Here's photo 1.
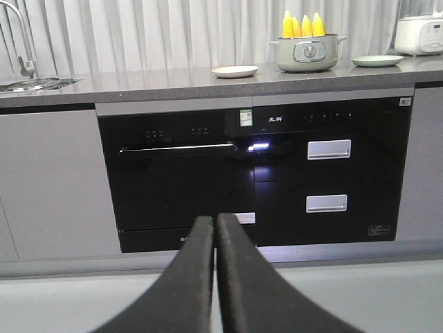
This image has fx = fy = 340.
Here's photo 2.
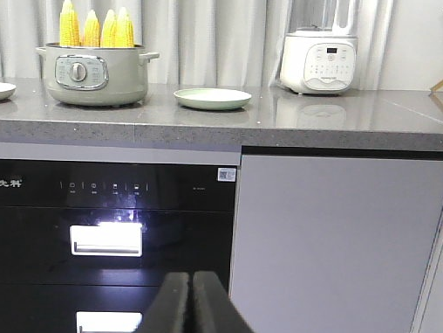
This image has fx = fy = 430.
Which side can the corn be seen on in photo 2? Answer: Left.
